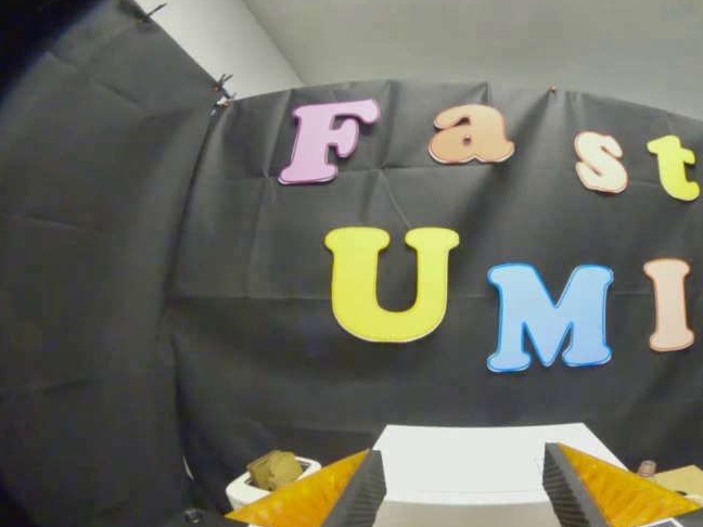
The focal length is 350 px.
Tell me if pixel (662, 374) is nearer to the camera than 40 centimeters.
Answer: Nope
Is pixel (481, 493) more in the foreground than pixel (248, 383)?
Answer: Yep
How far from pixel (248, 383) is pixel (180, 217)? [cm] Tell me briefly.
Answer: The straight-line distance between pixel (180, 217) and pixel (248, 383) is 58.7 centimeters.
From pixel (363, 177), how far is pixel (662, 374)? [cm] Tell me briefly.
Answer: The segment joining pixel (363, 177) and pixel (662, 374) has a length of 110.5 centimeters.
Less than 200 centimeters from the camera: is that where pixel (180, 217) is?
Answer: Yep
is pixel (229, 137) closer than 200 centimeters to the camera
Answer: Yep
